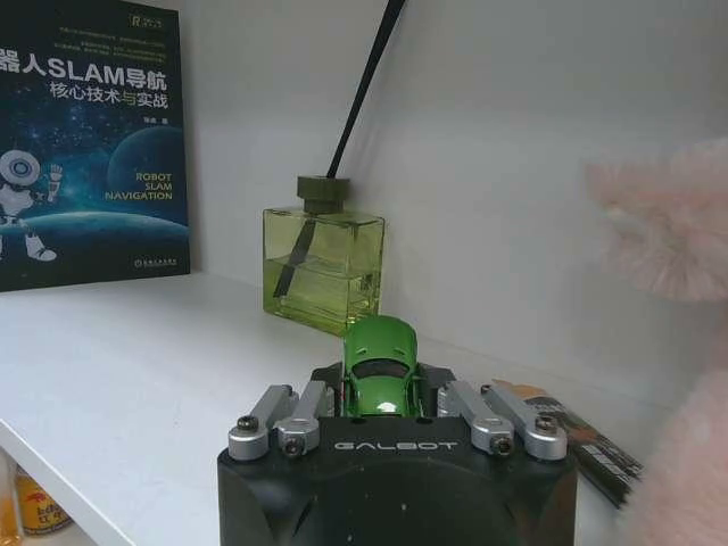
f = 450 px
Between pixel (27, 431) and the green diffuser bottle located at (321, 270), the one more in the foreground is pixel (27, 431).
Along the camera's viewing axis, pixel (716, 258) is 15.0 centimetres out.
The image puts pixel (485, 125) at a depth of 29.4 centimetres.
